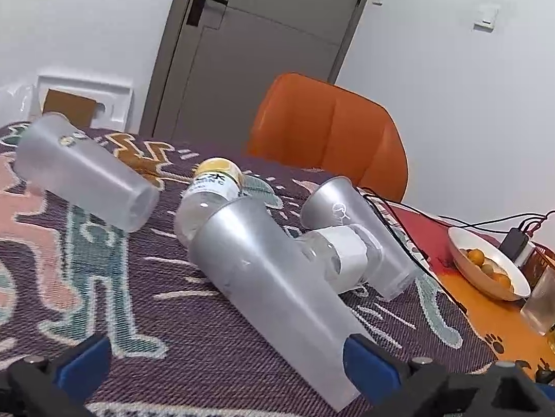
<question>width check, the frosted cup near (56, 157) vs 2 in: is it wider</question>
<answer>Yes</answer>
